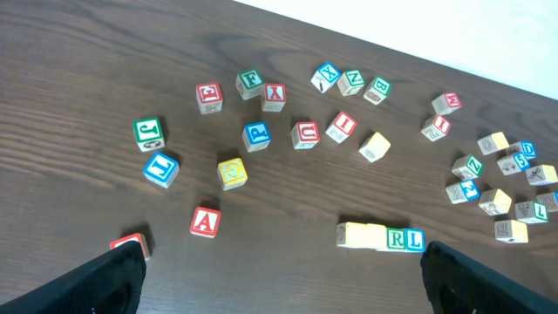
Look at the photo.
[request] Looking at this image, is the blue-edged cube located at 256,135 too wide for a gripper whose fingers open to 9.1 centimetres?
[reply] No
[request] Is the width of the yellow cube located at 231,171 larger than 8 centimetres?
[reply] No
[request] is the red-lettered cube located at 204,227 too wide for a gripper opening of 1.4 centimetres?
[reply] Yes
[request] The red-lettered cube located at 204,227 remains still. In the picture, must the yellow cube located at 231,171 travel down or up to get to it?
[reply] Down
[request] the spot where the red-lettered cube located at 204,227 is: what camera-relative move (left/right, up/down, forward/back) gets the blue-edged cube located at 256,135 there? A rough figure will do.
[reply] Left by 6 centimetres, then down by 11 centimetres, then back by 5 centimetres
